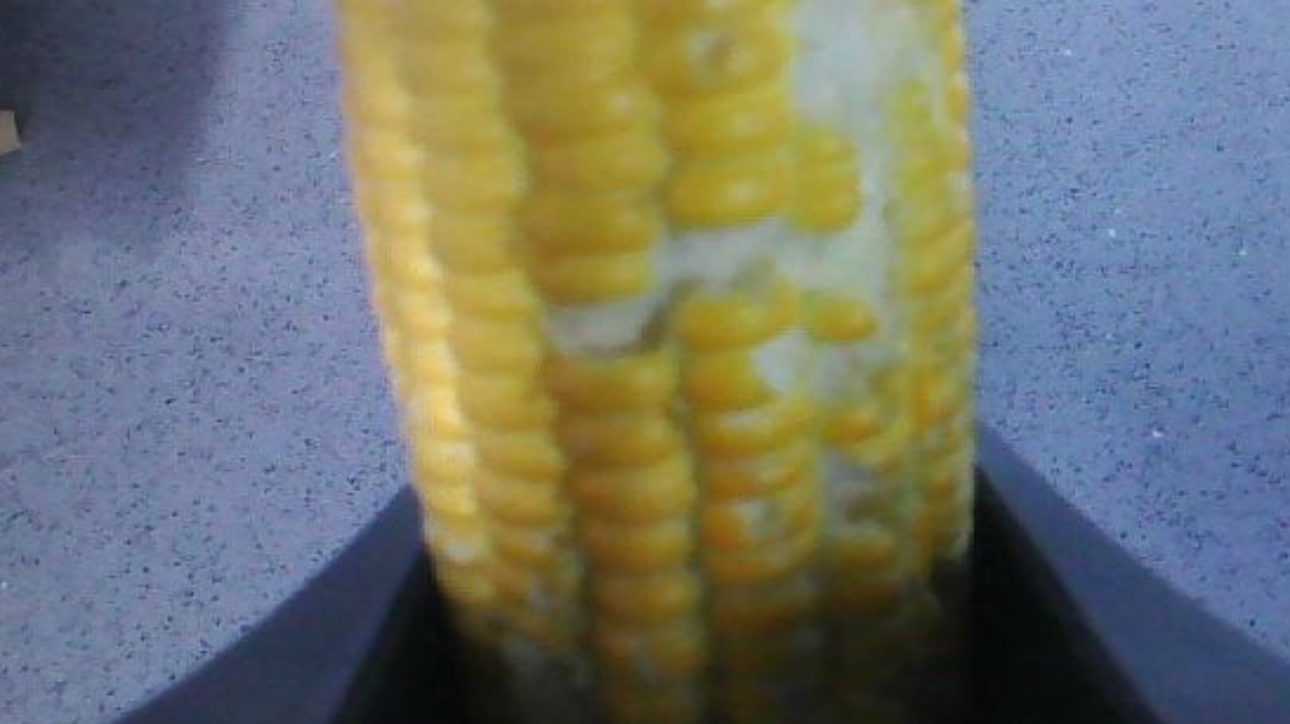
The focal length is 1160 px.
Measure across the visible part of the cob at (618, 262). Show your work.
Physical size ≈ 4.5 cm
Opposite edges: (373, 284), (972, 232)
Apparent size = √((972 − 373)² + (284 − 232)²) = 601 px
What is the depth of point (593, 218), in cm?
7.8
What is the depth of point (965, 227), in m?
0.088
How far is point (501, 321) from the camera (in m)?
0.082
